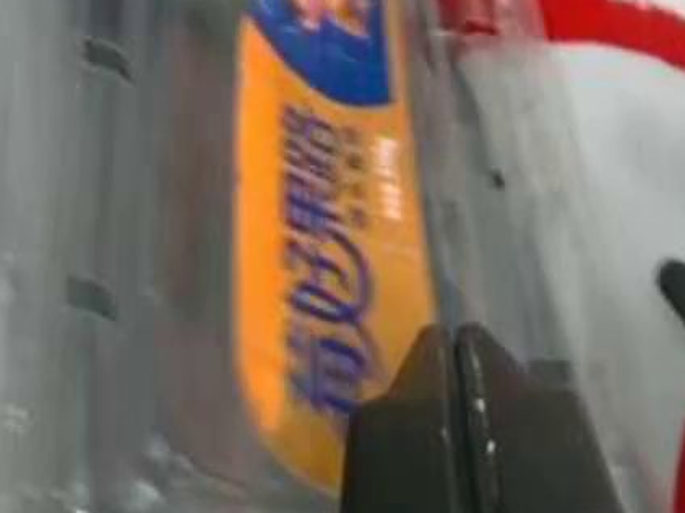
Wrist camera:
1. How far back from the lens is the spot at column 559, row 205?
23.9 centimetres
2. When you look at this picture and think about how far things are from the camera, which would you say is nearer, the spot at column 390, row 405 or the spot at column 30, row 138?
The spot at column 390, row 405
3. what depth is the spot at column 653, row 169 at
21.4 centimetres
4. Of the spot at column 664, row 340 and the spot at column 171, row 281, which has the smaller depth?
The spot at column 171, row 281
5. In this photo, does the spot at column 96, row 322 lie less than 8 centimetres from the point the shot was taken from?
No
